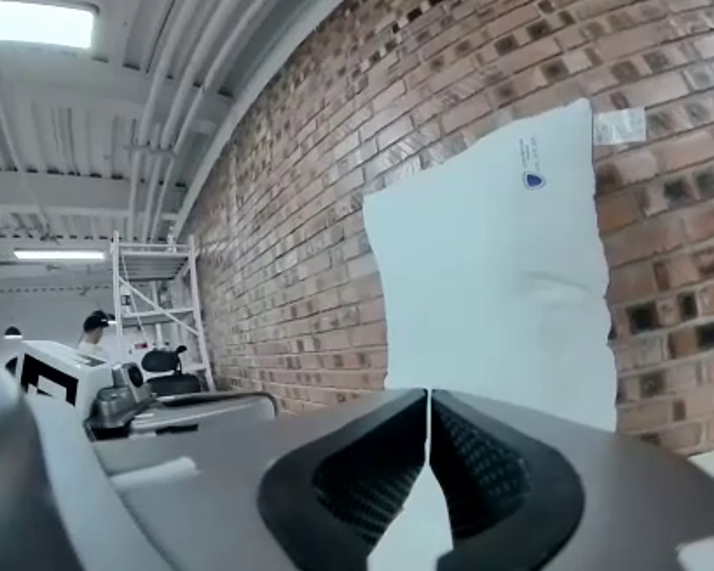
Q1. Straight-line distance, the surface at 299,250 to the surface at 613,318?
A1. It comes to 88.3 cm.

Q2. Measured from the camera, is the surface at 437,44 farther than the surface at 301,196? Write 1 for yes and 0 for no.
A2. 0

Q3. From where the camera sits, does the surface at 491,25 lie nearer than the surface at 299,250? Write 1 for yes and 0 for no.
A3. 1

